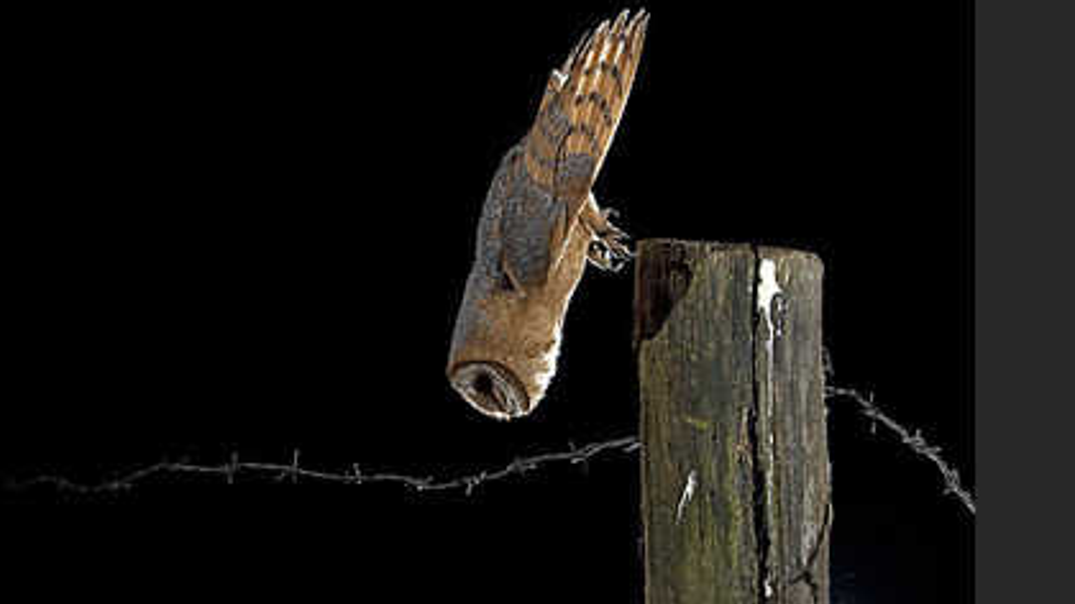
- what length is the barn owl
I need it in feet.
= 1.2
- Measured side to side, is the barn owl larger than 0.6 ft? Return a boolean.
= false
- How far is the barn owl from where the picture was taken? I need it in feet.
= 4.8
